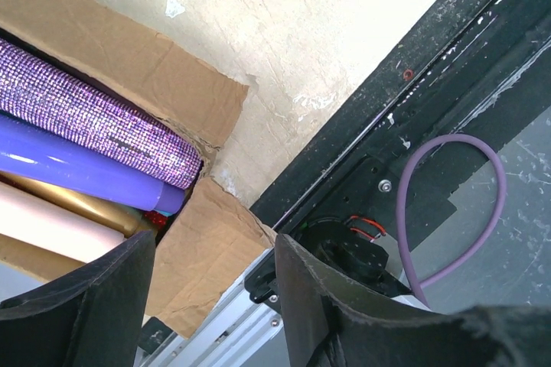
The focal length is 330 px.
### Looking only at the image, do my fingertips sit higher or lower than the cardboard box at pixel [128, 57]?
lower

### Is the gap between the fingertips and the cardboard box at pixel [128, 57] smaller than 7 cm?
no

